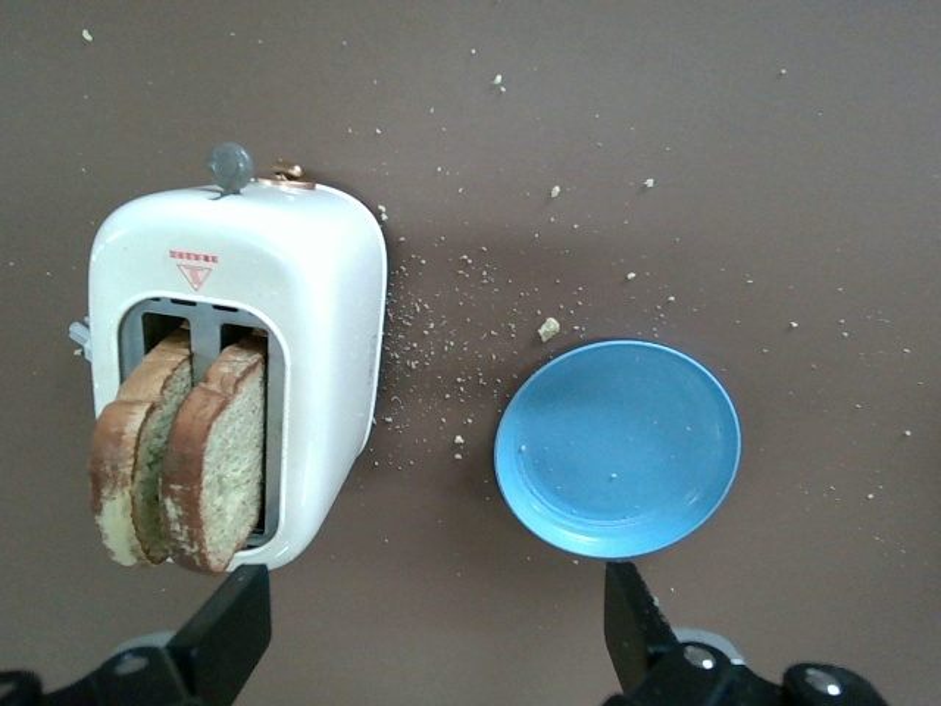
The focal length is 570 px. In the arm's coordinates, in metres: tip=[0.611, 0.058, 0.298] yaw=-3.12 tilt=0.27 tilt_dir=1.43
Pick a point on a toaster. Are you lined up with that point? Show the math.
Toaster: pixel (316, 339)
Where the gripper would land: (477, 304)
Error right in the picture ≈ -0.077 m
Error up in the picture ≈ 0.025 m (as if seen from straight overhead; perspective puts the point's pixel below the landing spot)
Picture right, in the arm's axes = (cos(yaw), sin(yaw)) = (cos(-3.12), sin(-3.12)) = (-1.000, -0.022)
Picture up, in the arm's axes = (-sin(yaw), cos(yaw)) = (0.022, -1.000)
Move = error right * picture right + error up * picture up = -0.077 * (-1.000, -0.022) + 0.025 * (0.022, -1.000) = (0.078, -0.023) m
New position = tip + move = (0.611, 0.058) + (0.078, -0.023) = (0.689, 0.035) m
Distance to move = sqrt(0.078^2 + (-0.023)^2) = 0.081 m
Lined up (within 0.02 m)? 0.081 >= 0.02, so no
